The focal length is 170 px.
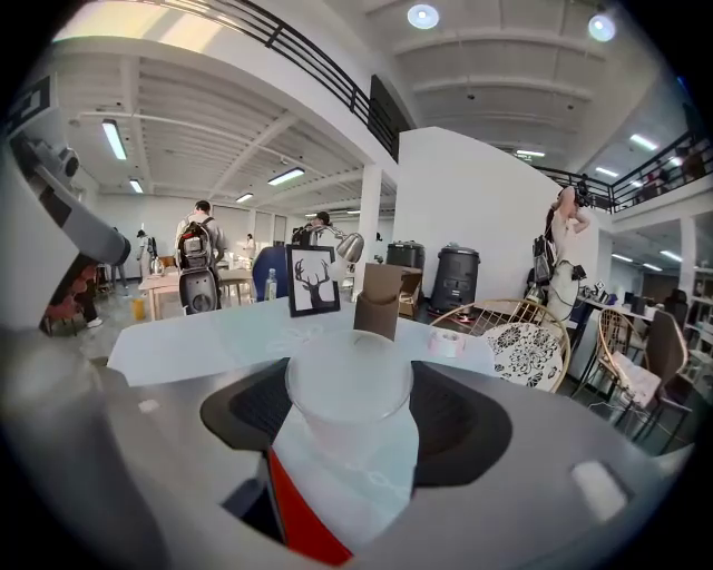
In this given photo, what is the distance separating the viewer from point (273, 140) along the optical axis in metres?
2.10

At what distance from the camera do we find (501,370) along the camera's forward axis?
39.6cm

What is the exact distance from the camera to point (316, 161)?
289.6cm

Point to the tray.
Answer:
(299, 514)

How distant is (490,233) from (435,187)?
4.047 feet

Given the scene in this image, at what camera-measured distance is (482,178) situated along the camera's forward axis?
2.12m

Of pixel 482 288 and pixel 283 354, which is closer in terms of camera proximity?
pixel 283 354

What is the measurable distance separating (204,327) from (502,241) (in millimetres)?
3267

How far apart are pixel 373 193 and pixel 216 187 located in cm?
418.6

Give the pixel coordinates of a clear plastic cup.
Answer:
(348, 406)

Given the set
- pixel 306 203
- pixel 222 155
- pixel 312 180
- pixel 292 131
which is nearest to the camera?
pixel 292 131

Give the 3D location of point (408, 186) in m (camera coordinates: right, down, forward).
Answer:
(1.051, -1.817, 2.905)

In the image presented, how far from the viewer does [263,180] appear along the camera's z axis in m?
3.66

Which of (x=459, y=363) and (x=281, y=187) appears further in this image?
(x=281, y=187)

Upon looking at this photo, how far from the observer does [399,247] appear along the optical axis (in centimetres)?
247.6

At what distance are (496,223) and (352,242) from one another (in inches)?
116.09

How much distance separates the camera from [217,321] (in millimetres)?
341

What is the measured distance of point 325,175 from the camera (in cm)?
349.1

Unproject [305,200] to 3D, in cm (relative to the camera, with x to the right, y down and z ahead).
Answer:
(-158.8, -267.2, 520.1)
